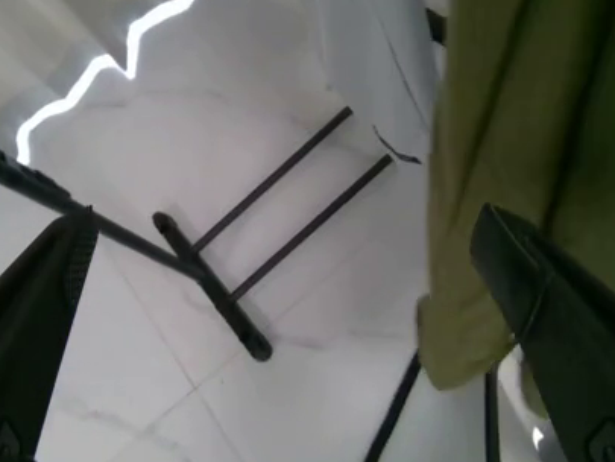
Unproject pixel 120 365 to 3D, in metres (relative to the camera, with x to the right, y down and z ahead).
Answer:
(-0.404, 0.292, 1.020)

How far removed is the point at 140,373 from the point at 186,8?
38.24 inches

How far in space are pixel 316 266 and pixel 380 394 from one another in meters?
0.266

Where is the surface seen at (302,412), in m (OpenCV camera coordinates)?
(-0.011, 0.335, 0.908)

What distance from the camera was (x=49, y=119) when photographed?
51.55 inches

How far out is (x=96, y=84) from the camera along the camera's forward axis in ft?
4.316

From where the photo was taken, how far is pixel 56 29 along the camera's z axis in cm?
115.6

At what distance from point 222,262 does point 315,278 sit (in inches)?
8.14

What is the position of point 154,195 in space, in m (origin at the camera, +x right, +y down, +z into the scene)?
(-0.368, -0.085, 1.145)

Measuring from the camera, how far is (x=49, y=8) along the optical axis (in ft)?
3.617

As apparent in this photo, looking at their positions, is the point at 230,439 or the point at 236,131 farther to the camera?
the point at 236,131

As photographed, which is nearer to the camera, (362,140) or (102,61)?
(362,140)

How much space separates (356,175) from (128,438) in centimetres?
71.6

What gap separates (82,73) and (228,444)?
1029 mm

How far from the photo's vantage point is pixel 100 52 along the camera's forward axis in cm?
127.3

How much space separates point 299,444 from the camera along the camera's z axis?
2.922 feet

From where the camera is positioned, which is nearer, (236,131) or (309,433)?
(309,433)

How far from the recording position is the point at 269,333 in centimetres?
97.2

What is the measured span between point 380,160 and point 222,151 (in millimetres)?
364

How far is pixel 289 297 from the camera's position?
988 mm

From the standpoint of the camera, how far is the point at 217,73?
48.12 inches
